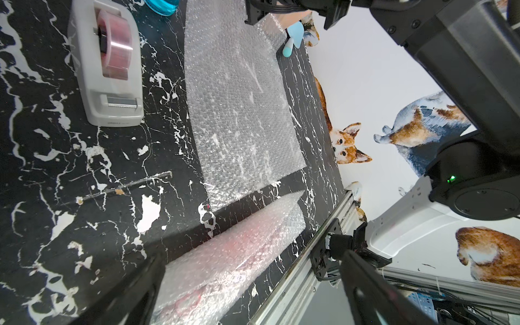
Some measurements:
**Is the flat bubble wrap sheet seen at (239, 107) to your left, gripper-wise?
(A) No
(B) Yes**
(B) Yes

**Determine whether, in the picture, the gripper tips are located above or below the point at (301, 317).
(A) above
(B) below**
(A) above

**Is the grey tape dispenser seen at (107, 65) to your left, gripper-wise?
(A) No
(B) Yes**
(B) Yes

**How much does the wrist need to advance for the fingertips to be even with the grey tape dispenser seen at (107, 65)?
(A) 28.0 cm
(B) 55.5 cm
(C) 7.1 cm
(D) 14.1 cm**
(D) 14.1 cm

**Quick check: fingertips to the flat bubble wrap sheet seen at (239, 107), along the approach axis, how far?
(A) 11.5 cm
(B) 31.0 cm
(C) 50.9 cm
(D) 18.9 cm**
(B) 31.0 cm

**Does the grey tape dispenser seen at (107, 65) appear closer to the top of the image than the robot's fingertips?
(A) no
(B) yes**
(B) yes

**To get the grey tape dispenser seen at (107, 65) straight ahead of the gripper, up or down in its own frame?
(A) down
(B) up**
(B) up

